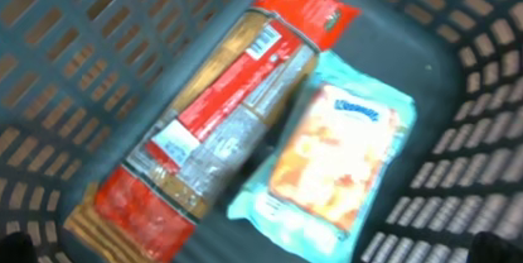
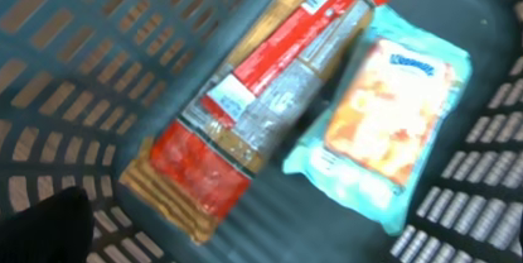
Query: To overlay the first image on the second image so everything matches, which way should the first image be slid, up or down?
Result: up
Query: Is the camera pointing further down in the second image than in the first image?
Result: yes
